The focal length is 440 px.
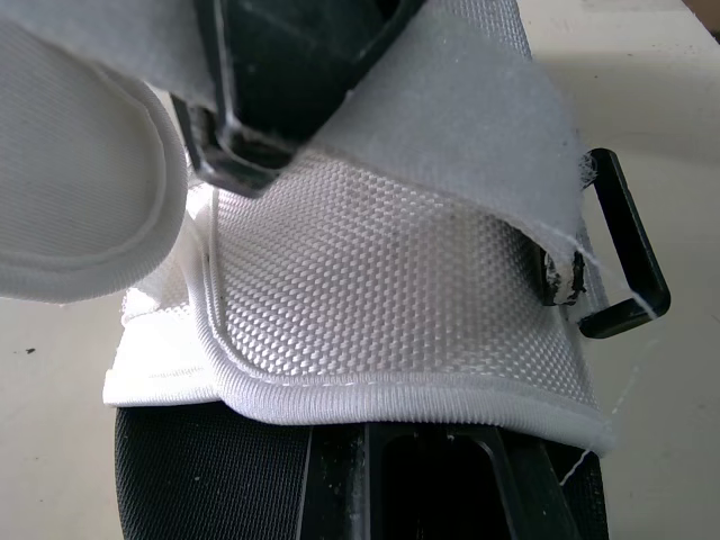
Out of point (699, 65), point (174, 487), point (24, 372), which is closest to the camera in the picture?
point (174, 487)

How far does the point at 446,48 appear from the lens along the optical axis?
64 mm

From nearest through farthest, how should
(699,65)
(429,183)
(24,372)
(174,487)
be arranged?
1. (429,183)
2. (174,487)
3. (24,372)
4. (699,65)

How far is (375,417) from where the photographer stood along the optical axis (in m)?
0.062

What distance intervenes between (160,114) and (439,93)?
0.058m

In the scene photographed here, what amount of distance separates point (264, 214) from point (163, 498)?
66mm

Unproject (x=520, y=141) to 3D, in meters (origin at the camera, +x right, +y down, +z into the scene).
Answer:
(0.025, -0.021, 0.070)

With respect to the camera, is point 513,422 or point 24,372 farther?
point 24,372

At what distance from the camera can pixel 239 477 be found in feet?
0.307

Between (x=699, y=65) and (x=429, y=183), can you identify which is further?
(x=699, y=65)

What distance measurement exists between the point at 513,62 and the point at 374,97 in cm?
2.9

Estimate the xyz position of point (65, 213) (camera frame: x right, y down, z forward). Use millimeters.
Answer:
(-50, -10, 74)

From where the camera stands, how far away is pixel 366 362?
0.221ft

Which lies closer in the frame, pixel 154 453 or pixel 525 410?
pixel 525 410

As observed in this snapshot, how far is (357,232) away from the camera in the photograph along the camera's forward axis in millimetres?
81

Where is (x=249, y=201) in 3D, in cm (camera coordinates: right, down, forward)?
(-2.5, -1.5, 10.0)

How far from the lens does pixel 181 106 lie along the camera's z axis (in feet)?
0.169

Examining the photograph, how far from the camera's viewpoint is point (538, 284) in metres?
0.079

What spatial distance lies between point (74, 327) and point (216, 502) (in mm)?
121

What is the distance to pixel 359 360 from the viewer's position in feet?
0.222

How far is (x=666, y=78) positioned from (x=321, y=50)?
288 millimetres

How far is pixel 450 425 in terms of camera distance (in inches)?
2.41
